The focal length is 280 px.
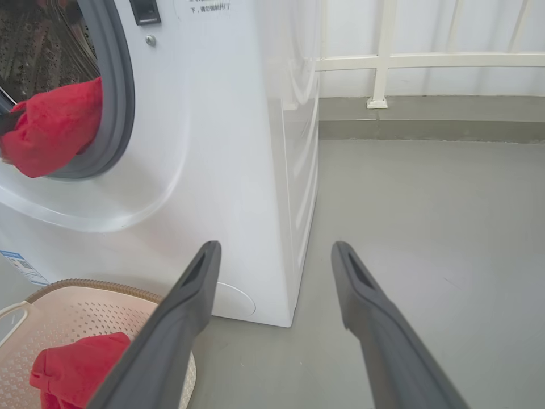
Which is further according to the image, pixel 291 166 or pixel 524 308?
pixel 524 308

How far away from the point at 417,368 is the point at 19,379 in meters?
0.571

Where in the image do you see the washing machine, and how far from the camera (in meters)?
(222,141), 0.261 meters

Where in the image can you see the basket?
(7, 318)

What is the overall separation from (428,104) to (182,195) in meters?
1.062

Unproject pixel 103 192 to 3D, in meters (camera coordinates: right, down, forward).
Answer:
(-0.226, -0.016, 0.366)

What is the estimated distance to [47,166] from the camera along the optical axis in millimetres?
297

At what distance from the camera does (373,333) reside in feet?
0.236

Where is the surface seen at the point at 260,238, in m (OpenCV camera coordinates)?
(-0.015, 0.041, 0.328)

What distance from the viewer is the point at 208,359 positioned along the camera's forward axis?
44.5 cm

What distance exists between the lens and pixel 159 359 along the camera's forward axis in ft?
0.195

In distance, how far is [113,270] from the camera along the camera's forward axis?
45.2cm

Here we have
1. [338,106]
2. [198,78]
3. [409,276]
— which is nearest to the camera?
[198,78]

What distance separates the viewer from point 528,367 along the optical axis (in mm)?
389

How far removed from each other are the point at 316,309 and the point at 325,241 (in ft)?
0.584

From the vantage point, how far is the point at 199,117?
252mm

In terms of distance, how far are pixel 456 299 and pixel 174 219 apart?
1.650ft

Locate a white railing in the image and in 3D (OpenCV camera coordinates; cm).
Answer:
[472, 60], at (65.5, -47.3, 94.3)

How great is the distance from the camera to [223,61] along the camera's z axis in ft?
0.719

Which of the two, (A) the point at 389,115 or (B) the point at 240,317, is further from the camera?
(A) the point at 389,115
